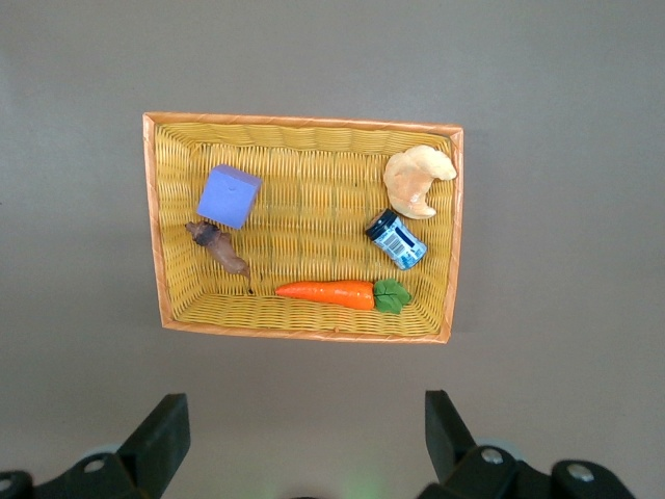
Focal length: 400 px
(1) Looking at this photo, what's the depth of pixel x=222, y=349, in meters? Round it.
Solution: Depth: 0.61 m.
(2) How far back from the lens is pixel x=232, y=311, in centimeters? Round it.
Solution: 56 cm, roughly.
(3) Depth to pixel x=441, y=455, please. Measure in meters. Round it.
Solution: Somewhere near 0.13 m.
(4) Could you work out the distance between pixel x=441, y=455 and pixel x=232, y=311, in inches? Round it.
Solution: It comes to 19 in.
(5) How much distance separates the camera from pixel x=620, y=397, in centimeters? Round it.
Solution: About 61 cm.
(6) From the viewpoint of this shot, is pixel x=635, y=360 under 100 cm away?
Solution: yes
